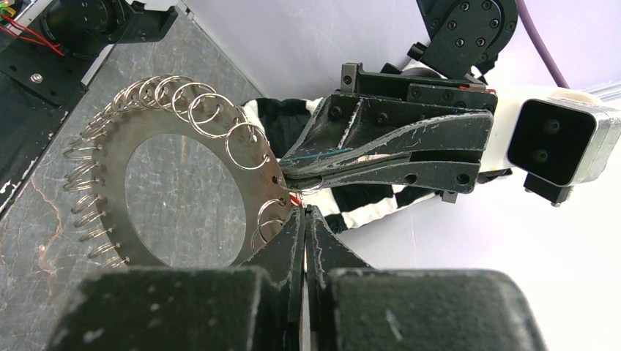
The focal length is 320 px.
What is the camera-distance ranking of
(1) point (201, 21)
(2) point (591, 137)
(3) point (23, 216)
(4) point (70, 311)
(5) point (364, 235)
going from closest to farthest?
(4) point (70, 311) < (2) point (591, 137) < (3) point (23, 216) < (1) point (201, 21) < (5) point (364, 235)

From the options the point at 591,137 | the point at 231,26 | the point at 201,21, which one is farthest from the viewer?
the point at 231,26

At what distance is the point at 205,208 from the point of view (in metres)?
0.55

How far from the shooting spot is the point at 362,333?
0.03 m

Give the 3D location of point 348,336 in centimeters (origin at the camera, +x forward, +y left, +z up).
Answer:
(3.0, -0.4, -1.5)

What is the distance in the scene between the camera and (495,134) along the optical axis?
0.19m

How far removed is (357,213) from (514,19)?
56.1cm

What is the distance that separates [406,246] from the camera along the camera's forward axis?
852 mm

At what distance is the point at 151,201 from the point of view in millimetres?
464

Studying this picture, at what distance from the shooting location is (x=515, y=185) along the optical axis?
31.46 inches

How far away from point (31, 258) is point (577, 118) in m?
0.47

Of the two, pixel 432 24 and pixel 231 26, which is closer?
pixel 432 24

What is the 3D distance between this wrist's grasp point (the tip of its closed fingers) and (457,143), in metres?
0.10

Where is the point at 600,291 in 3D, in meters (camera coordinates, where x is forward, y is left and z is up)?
(0.634, -0.587, -0.232)

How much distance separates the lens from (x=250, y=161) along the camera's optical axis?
0.16 metres

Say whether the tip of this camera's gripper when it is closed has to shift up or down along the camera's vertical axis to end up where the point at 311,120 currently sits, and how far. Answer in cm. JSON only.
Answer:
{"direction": "up", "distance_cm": 5.1}

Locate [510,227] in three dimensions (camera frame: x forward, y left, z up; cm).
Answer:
(75.7, -48.5, -12.4)

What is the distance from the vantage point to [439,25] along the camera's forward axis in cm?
22.8

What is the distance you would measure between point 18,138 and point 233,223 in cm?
34.1

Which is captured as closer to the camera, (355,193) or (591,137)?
(591,137)

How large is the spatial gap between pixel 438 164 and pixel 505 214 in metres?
0.73

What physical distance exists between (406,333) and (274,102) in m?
0.75

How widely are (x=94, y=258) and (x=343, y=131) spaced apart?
1.191 feet

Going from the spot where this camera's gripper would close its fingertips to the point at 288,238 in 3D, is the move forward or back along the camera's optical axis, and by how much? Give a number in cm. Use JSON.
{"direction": "back", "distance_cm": 4.8}

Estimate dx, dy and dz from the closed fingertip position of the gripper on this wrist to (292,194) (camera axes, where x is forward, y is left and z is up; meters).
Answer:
(0.010, 0.007, 0.008)

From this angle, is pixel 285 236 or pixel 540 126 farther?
pixel 540 126

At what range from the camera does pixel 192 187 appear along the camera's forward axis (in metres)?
0.53
